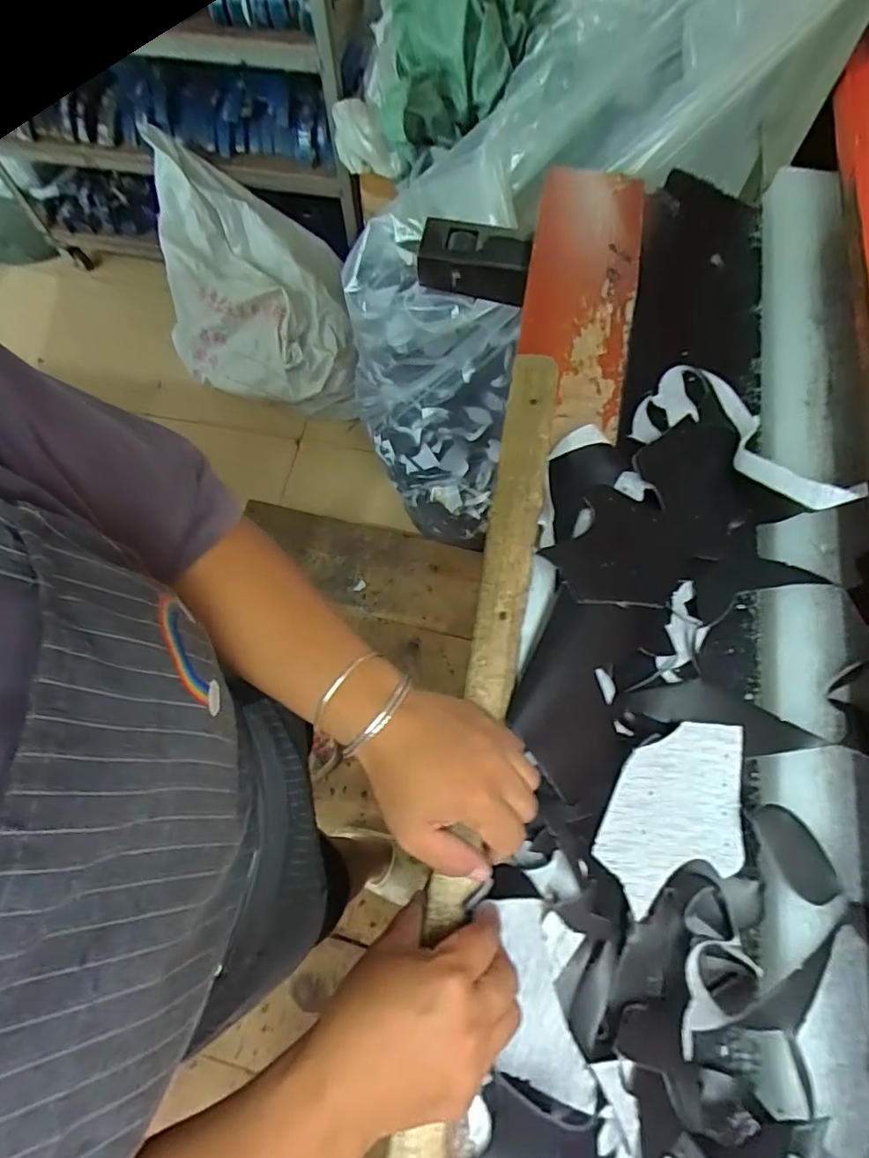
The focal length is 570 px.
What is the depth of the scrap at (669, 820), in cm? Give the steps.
Opposite edges: (639, 747), (639, 918)
Actual span ≈ 12.5 cm
Span in pixels = 918 − 747 = 171 px
Depth = focal length × actual span ÷ span in pixels = 570 × 12.5 ÷ 171 = 41.7 cm
